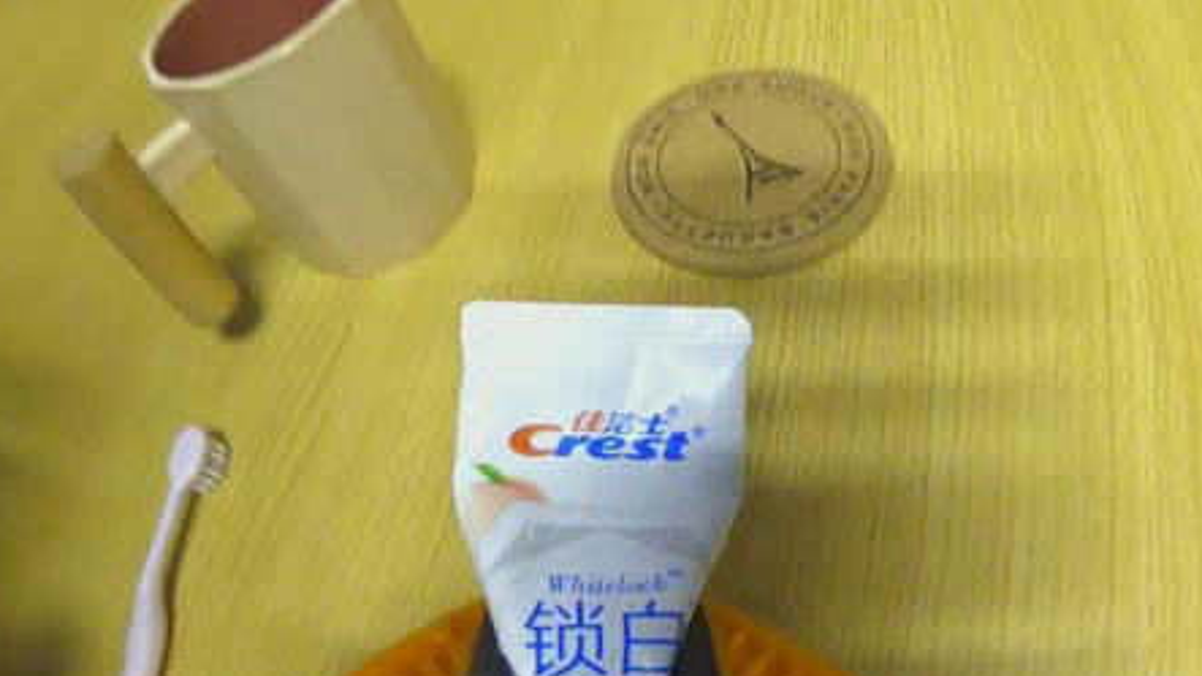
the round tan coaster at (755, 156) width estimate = 8 cm.
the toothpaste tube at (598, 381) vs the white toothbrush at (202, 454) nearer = The toothpaste tube.
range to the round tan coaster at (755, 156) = 26 cm.
